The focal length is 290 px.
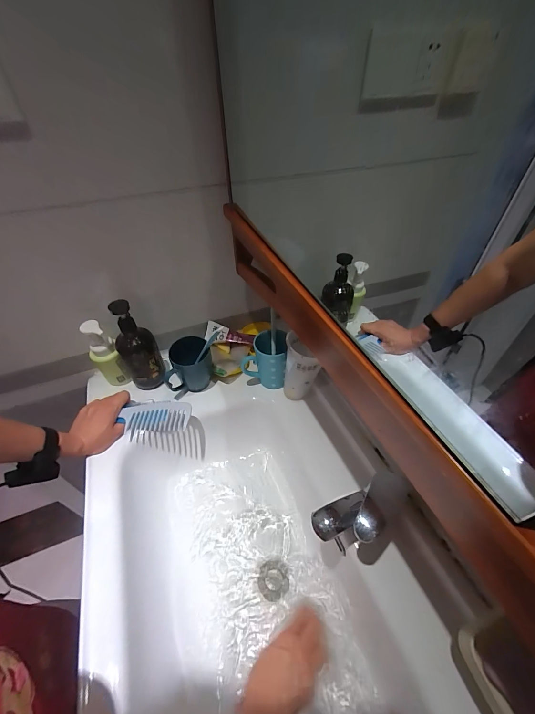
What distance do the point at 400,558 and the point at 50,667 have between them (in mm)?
516

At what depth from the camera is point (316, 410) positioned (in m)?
0.632

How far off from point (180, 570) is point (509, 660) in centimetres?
47.3

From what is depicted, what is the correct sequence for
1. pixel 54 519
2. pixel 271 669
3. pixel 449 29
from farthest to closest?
pixel 54 519 → pixel 449 29 → pixel 271 669

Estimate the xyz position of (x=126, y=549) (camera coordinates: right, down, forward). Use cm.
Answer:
(-25.2, 34.4, 52.4)

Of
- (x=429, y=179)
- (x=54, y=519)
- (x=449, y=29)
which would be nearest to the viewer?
(x=449, y=29)

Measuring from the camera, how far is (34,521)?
1.191 meters

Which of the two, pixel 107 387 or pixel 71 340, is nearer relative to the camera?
pixel 71 340

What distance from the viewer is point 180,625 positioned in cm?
47.8

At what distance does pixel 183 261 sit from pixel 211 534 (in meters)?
0.606

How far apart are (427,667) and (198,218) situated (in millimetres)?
792

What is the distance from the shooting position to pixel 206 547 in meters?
0.564

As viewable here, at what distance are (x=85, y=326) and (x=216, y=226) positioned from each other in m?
0.325

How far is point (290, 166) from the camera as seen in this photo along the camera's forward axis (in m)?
0.724

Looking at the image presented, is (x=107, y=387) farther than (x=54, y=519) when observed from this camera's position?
No

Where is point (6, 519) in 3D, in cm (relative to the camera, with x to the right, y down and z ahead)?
(-104.9, 65.4, 117.9)

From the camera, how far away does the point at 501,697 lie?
0.907 ft

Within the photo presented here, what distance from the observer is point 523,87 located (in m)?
0.926

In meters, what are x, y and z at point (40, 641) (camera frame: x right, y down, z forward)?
(-0.325, 0.406, 0.418)

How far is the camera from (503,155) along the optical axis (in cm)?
105.7

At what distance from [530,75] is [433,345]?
951 mm

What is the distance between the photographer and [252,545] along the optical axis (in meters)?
0.573

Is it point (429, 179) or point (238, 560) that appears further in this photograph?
point (429, 179)
